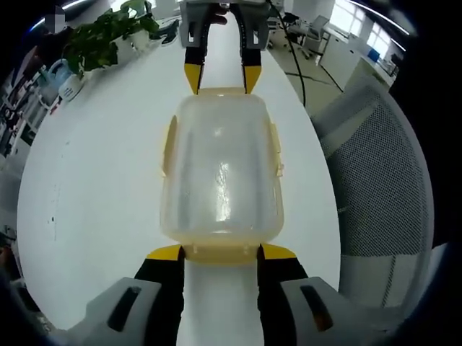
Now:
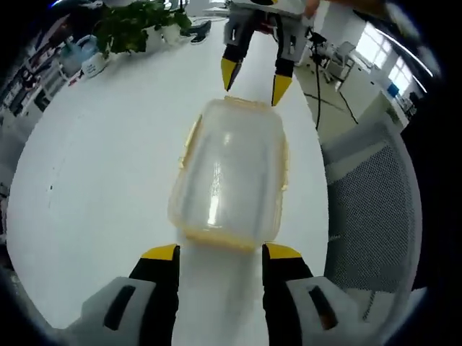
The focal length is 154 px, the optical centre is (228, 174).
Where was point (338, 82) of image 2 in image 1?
[318, 56]
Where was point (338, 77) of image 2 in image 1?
[317, 51]
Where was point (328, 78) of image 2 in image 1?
[307, 54]
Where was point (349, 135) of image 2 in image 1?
[337, 104]
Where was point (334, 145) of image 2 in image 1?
[324, 116]
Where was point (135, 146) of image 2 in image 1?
[122, 159]
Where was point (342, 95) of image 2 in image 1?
[324, 68]
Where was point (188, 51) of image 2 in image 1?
[160, 53]
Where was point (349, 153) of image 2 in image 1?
[341, 122]
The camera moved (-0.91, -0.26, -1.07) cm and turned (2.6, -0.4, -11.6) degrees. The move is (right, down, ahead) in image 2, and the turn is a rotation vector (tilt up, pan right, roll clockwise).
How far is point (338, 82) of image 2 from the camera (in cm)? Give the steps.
In image 1: (318, 56)
Lens distortion: too large to triangulate
Depth ≈ 190.1 cm
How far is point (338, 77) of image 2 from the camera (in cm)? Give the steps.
In image 1: (317, 51)
Lens distortion: too large to triangulate
Depth ≈ 189.4 cm
